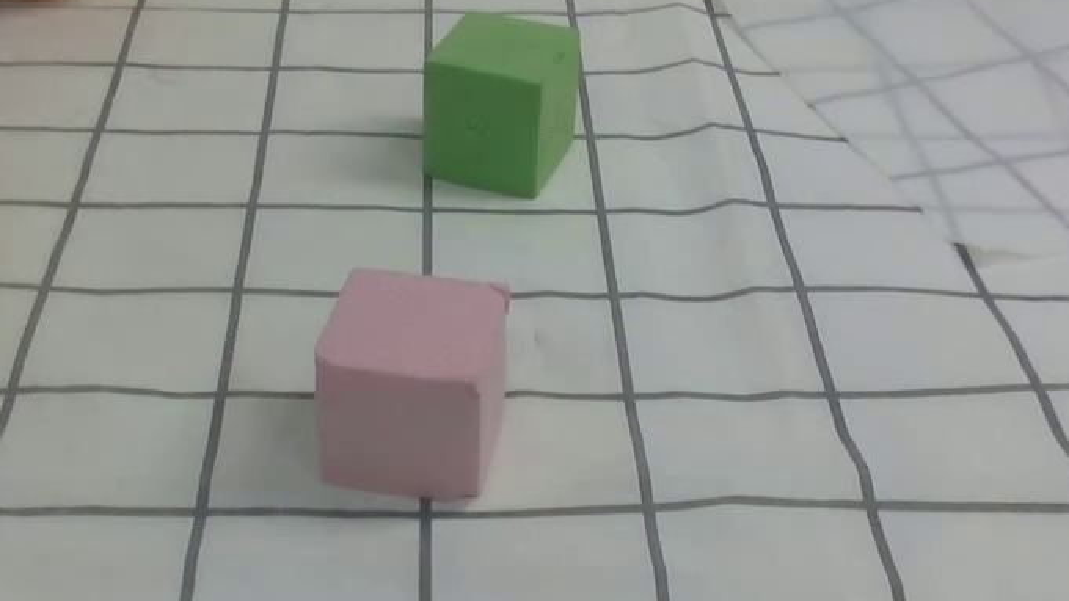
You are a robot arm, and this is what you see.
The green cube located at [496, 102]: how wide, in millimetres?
43 millimetres
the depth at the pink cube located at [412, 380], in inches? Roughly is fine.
11 inches
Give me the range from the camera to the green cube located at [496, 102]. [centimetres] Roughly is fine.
37 centimetres
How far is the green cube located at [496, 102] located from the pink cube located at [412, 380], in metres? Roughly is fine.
0.12 metres
